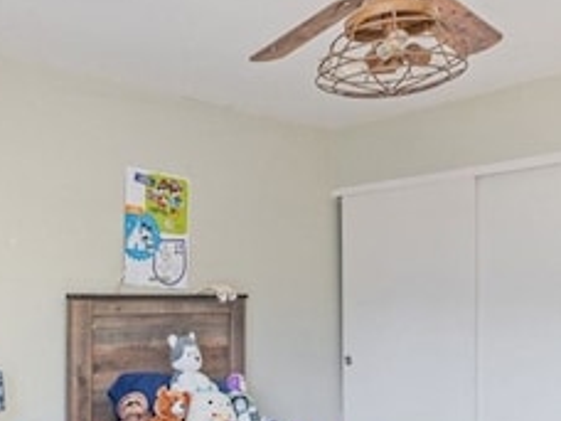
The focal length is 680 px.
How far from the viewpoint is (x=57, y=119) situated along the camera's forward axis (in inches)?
124

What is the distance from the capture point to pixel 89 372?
119 inches

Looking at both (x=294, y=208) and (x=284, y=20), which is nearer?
(x=284, y=20)

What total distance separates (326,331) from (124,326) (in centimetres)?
154

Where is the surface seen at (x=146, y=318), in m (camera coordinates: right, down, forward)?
(-0.68, 0.55, 3.30)

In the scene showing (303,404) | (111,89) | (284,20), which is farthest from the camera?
(303,404)

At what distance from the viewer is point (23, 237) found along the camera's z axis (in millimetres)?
2964

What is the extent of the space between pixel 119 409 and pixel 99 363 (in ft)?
0.86

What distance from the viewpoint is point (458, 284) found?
385cm

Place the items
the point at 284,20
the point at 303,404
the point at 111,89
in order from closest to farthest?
the point at 284,20 < the point at 111,89 < the point at 303,404

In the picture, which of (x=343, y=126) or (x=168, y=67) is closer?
(x=168, y=67)

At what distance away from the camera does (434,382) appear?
3867 mm

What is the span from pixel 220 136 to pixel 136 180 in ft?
2.10

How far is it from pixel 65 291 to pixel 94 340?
270mm

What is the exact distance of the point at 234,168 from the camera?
3923 mm

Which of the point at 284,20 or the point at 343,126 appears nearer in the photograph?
the point at 284,20

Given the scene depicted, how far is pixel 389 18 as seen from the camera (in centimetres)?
166

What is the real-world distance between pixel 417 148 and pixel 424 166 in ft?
0.39

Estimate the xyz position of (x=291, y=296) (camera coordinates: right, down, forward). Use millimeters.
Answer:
(50, 542, 4148)

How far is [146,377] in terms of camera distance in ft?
10.1

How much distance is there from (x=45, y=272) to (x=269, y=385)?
1557 millimetres

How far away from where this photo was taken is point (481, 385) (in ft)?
12.1

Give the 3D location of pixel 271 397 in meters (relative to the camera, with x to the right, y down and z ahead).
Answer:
(-0.06, 1.12, 3.93)
